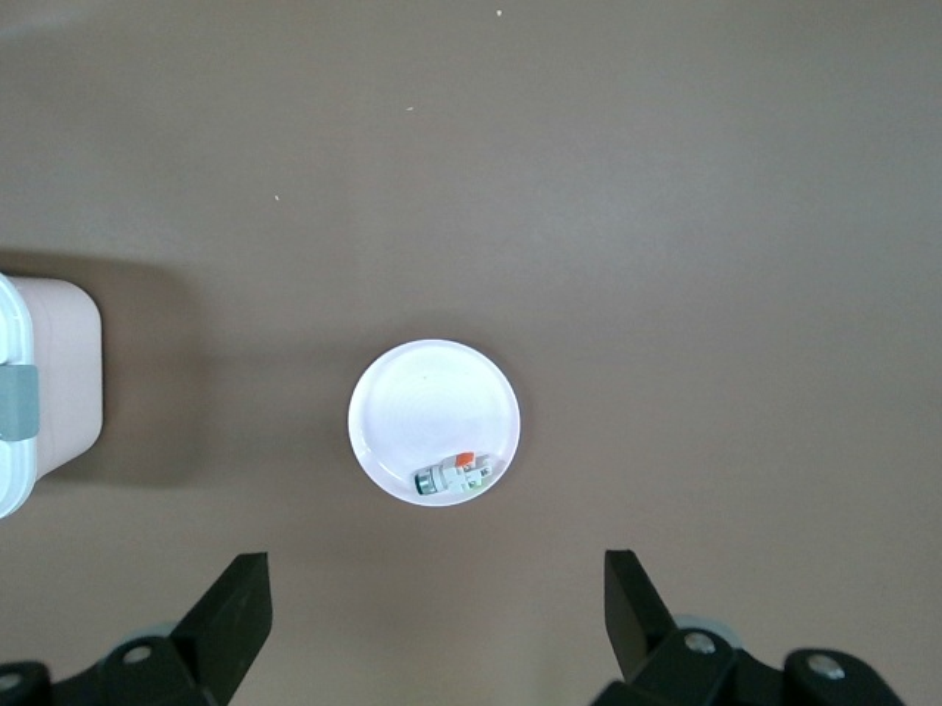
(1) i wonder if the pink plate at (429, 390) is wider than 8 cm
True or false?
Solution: true
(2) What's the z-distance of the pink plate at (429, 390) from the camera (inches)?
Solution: 24.4 in
